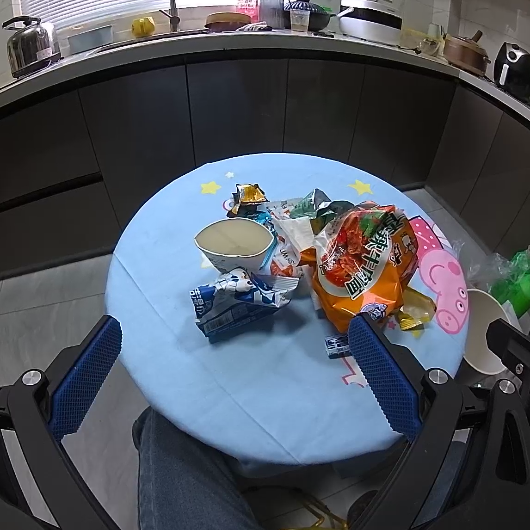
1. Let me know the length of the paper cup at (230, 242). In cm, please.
8.5 cm
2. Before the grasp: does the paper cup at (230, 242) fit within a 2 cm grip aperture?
No
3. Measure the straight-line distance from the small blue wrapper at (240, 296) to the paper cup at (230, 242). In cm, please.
7.1 cm
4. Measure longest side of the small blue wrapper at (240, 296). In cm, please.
11.1 cm
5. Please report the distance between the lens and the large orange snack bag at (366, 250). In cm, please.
29.3 cm
